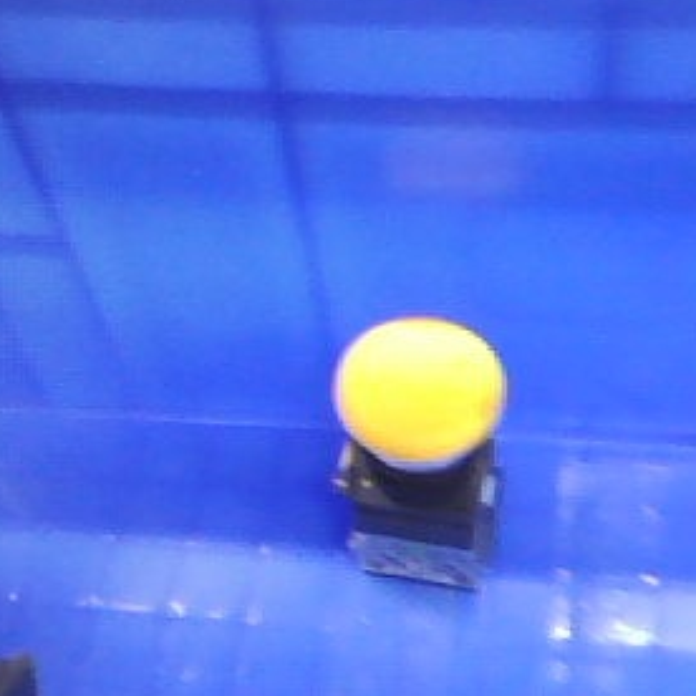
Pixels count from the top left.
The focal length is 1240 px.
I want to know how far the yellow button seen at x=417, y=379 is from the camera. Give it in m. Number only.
0.284
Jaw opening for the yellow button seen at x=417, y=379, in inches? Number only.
1.5
